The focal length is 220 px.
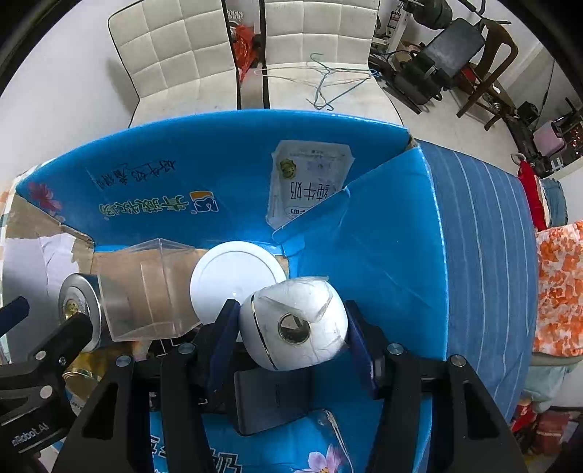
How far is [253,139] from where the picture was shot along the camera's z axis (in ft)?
0.318

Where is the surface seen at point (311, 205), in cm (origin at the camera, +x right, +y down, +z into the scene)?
(1.4, -2.6, 13.9)

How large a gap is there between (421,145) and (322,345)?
251 mm

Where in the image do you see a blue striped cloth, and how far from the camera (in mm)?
(481,255), 196 mm

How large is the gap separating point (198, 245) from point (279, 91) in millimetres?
635

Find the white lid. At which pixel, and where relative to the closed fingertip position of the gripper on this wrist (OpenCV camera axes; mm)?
(237, 280), offset (-34, -15, 11)

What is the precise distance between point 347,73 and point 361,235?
81.3 centimetres

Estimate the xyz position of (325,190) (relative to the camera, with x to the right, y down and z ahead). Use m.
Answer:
(0.021, -0.033, 0.126)

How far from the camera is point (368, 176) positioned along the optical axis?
0.364 feet

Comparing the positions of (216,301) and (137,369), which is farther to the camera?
(216,301)

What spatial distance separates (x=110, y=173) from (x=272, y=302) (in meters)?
0.129

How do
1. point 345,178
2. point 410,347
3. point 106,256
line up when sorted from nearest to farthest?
point 410,347, point 345,178, point 106,256

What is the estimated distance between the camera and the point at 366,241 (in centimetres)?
11.6

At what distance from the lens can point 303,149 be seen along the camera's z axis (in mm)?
101

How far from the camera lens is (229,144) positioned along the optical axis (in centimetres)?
9.9

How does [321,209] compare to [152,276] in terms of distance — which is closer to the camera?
[321,209]

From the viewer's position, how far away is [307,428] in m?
0.137

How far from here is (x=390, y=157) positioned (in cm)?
9.9

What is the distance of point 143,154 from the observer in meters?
0.097
